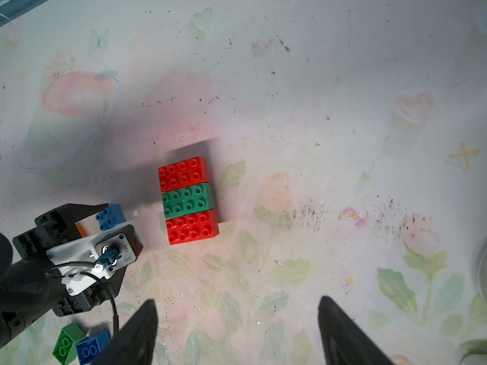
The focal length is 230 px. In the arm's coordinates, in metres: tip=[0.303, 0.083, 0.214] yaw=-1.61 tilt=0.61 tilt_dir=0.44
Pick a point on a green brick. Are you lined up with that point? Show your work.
Green brick: pixel (189, 200)
Where the gripper would land, going straight down: (282, 233)
Offset right in the image ~ -0.112 m
Offset up in the image ~ 0.039 m
Image right, in the arm's axes = (cos(yaw), sin(yaw)) = (cos(-1.61), sin(-1.61)) = (-0.039, -0.999)
Image up, in the arm's axes = (-sin(yaw), cos(yaw)) = (0.999, -0.039)
Move = offset right * image right + offset up * image up = -0.112 * (-0.039, -0.999) + 0.039 * (0.999, -0.039) = (0.043, 0.110) m
Goal = tip + move = (0.303, 0.083) + (0.043, 0.110) = (0.346, 0.193) m
Length of the move = sqrt(0.043**2 + 0.110**2) = 0.118 m
Lined up (within 0.02 m)? 0.118 >= 0.02, so no
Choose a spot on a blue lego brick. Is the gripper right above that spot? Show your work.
Blue lego brick: pixel (109, 218)
Where the gripper would land, going straight down: (282, 233)
Offset right in the image ~ -0.251 m
Offset up in the image ~ 0.012 m
Image right, in the arm's axes = (cos(yaw), sin(yaw)) = (cos(-1.61), sin(-1.61)) = (-0.039, -0.999)
Image up, in the arm's axes = (-sin(yaw), cos(yaw)) = (0.999, -0.039)
Move = offset right * image right + offset up * image up = -0.251 * (-0.039, -0.999) + 0.012 * (0.999, -0.039) = (0.022, 0.250) m
Goal = tip + move = (0.303, 0.083) + (0.022, 0.250) = (0.325, 0.333) m
Length of the move = sqrt(0.022**2 + 0.250**2) = 0.251 m
Lined up (within 0.02 m)? 0.251 >= 0.02, so no
